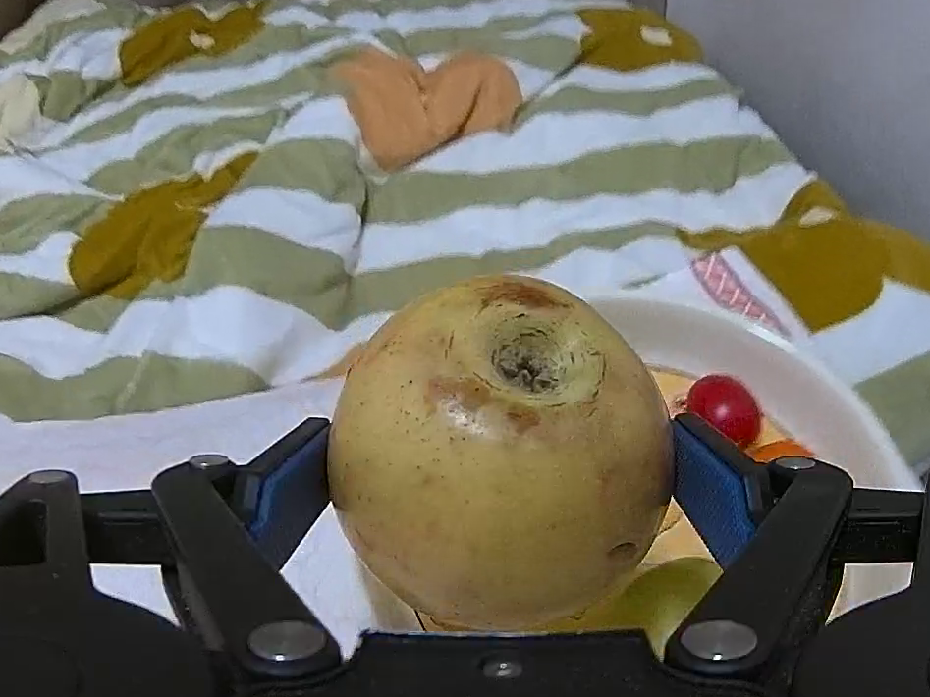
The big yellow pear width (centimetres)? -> around 6.5 cm
